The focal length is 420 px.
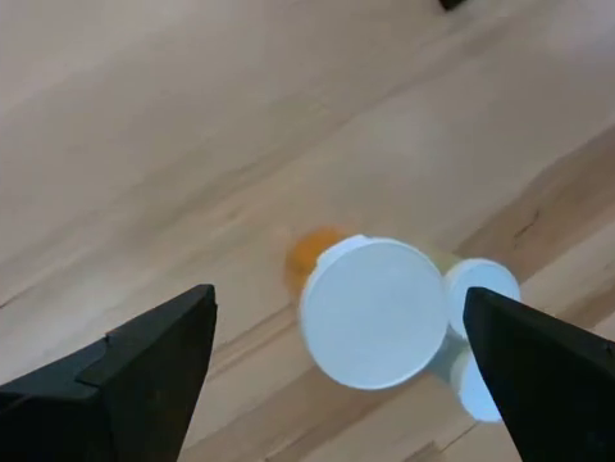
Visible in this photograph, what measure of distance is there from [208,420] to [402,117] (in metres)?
0.179

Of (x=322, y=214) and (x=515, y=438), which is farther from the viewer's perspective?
(x=322, y=214)

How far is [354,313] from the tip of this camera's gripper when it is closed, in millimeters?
13

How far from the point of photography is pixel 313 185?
200 mm

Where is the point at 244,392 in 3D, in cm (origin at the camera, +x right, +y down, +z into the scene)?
(-3.2, 8.1, 20.9)

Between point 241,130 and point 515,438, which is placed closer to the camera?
point 515,438

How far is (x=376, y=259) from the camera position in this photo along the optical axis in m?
0.121

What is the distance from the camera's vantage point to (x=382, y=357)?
0.408ft

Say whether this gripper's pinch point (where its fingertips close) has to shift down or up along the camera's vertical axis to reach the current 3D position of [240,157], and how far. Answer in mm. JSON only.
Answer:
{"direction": "up", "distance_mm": 54}

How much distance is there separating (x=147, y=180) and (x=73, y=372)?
0.459 feet

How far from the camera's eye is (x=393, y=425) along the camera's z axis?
0.736ft

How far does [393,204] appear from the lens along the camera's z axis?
20.7 centimetres

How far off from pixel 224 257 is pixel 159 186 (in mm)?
44

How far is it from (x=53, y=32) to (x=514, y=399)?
0.212 meters

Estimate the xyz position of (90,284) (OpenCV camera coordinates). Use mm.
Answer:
(-100, 25, 191)

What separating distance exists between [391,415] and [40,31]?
0.811 feet

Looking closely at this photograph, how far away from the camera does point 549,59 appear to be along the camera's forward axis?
0.207 m

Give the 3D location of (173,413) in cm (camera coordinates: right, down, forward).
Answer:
(-2.6, 3.5, 8.0)

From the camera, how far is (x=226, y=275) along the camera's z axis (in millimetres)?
200

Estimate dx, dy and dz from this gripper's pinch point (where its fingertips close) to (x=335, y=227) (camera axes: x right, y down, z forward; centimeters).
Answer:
(0.2, -2.2, 9.4)

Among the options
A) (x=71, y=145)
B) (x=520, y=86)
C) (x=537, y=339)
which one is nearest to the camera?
(x=537, y=339)

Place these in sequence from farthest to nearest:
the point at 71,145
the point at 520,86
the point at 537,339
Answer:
1. the point at 520,86
2. the point at 71,145
3. the point at 537,339

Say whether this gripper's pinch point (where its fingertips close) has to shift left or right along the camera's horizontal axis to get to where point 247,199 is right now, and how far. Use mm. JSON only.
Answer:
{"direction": "left", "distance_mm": 39}

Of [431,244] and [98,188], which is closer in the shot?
[98,188]

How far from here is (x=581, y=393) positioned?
0.220ft

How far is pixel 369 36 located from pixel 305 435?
7.96 inches

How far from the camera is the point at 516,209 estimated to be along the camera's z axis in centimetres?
21.6
